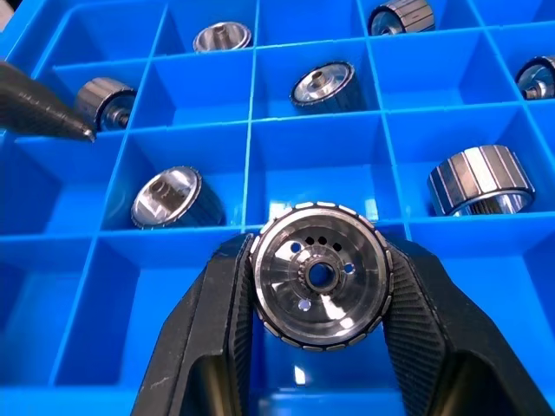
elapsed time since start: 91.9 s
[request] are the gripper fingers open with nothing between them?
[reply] No, they're closed on a round metal part.
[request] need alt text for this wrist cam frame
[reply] A black two-finger gripper holds a shiny round metal part above a blue compartment tray with more metal parts in it.
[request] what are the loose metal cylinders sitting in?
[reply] They're sitting in the compartments of a blue divided tray.
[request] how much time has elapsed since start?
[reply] 91.9 s
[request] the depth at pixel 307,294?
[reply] 0.085 meters
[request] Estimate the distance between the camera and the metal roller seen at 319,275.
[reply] 0.087 meters
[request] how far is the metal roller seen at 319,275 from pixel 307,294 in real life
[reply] 0.006 meters
